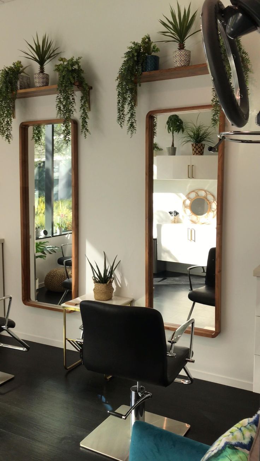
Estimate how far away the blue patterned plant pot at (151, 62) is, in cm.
294.1
